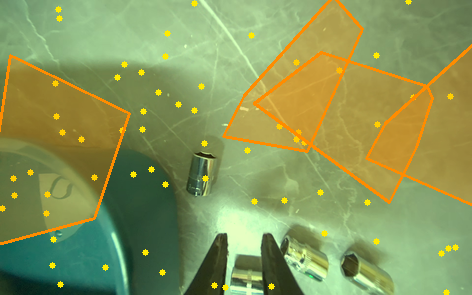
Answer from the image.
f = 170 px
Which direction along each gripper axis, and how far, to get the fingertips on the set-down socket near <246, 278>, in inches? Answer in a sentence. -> The fingertips will meet the set-down socket near <246, 278> after a gripper-frame move of 0.2 in to the right, 2.0 in down and 0.3 in forward.
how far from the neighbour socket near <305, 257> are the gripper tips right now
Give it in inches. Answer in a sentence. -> The separation between the fingertips and the neighbour socket near <305, 257> measures 2.0 in.
